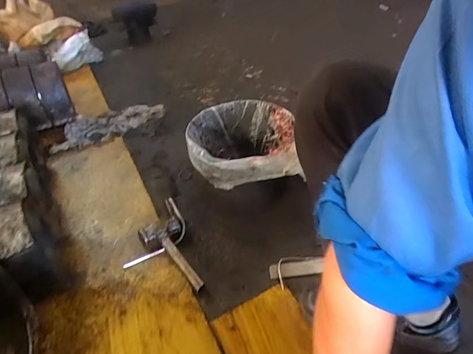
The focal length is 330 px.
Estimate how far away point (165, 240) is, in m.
0.74
